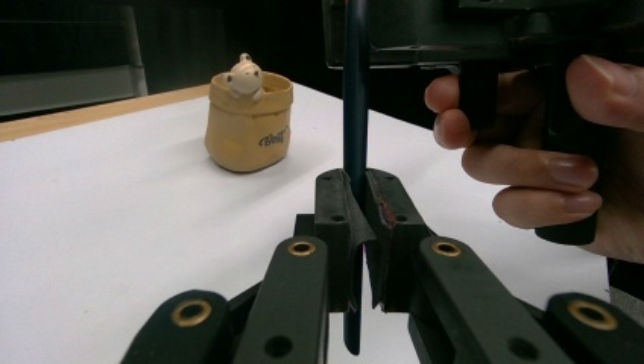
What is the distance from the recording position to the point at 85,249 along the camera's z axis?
0.216m

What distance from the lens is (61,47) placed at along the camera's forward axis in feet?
4.379

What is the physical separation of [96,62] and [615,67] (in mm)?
1784

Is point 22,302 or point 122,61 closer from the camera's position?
point 22,302

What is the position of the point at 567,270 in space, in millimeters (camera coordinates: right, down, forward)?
(191, 69, 255)

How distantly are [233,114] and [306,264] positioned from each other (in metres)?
0.243

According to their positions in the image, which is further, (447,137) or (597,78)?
(447,137)

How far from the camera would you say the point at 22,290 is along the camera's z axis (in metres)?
0.186

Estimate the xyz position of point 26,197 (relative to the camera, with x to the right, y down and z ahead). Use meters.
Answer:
(-0.227, 0.012, 0.251)

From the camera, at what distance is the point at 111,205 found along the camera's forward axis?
25.6 cm

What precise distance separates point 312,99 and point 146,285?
1.283ft

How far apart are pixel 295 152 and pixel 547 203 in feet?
0.849

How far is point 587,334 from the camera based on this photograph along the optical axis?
51 millimetres

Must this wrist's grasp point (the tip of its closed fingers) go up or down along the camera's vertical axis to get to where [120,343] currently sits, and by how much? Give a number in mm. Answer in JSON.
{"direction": "down", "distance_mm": 75}

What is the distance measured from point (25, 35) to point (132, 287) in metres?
1.585

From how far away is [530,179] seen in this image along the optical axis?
0.493 feet

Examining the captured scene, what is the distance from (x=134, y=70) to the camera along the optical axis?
1548mm

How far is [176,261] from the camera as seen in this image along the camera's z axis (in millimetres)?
218

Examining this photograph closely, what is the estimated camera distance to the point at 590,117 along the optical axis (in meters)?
0.125

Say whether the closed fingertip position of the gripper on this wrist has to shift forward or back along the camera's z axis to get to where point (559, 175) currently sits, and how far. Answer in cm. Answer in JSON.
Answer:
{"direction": "forward", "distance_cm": 2.9}

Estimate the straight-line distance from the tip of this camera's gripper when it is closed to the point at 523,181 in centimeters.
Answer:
9.3

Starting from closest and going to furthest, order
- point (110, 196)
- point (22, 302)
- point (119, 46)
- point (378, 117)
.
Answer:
point (22, 302), point (110, 196), point (378, 117), point (119, 46)

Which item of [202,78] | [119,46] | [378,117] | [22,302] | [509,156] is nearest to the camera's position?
[509,156]

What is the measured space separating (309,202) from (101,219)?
16.0 cm

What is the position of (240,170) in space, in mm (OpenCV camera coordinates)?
(-77, -11, 309)

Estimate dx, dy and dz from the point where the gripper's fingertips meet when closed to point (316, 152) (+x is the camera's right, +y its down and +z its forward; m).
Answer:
(-0.016, -0.041, 0.259)

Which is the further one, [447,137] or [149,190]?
[149,190]
